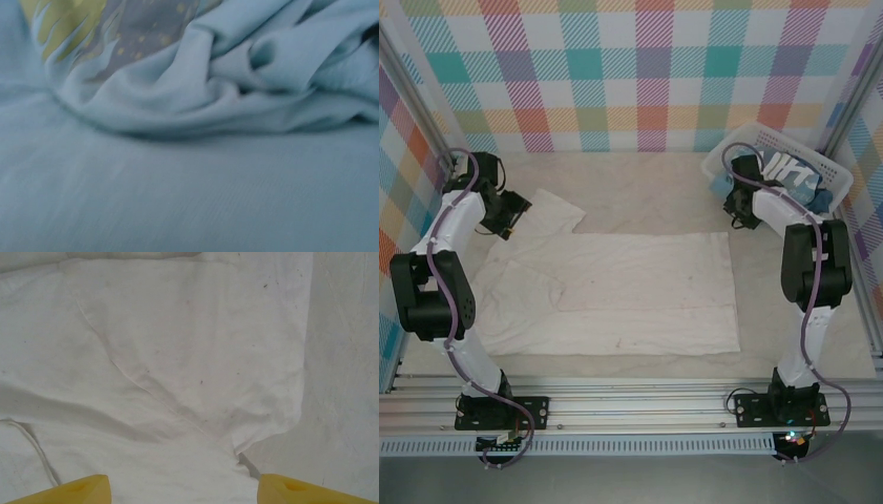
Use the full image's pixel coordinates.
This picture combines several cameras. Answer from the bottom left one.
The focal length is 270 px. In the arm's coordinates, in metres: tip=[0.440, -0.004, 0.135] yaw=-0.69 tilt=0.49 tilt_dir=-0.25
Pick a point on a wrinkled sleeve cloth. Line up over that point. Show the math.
Wrinkled sleeve cloth: pixel (193, 353)
Going straight down, the gripper lands at: (114, 401)
Offset right in the picture ≈ 0.061 m
Offset up in the picture ≈ 0.031 m
Picture right, in the arm's axes = (cos(yaw), sin(yaw)) = (cos(-0.69), sin(-0.69)) = (0.771, -0.637)
Picture up, in the arm's axes = (-sin(yaw), cos(yaw)) = (0.637, 0.771)
Move = offset right × picture right + offset up × picture up = 0.061 × (0.771, -0.637) + 0.031 × (0.637, 0.771) = (0.067, -0.015) m
New position = tip + move = (0.440, -0.004) + (0.067, -0.015) = (0.507, -0.019) m
Distance to move = √(0.067² + (-0.015)²) = 0.069 m
Lined up before moving (within 0.02 m)? 0.069 ≥ 0.02, so no
